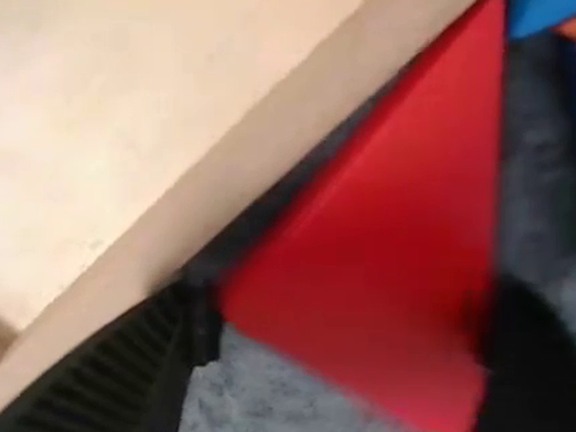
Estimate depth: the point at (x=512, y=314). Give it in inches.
4.5 inches

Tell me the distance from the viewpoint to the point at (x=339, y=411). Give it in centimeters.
12.9 centimeters

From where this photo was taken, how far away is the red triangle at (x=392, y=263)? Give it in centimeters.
11.1 centimeters

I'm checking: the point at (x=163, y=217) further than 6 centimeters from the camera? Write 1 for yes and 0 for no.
1

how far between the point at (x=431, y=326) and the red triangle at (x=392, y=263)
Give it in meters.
0.016 meters

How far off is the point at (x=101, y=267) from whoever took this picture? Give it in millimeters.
118 millimeters

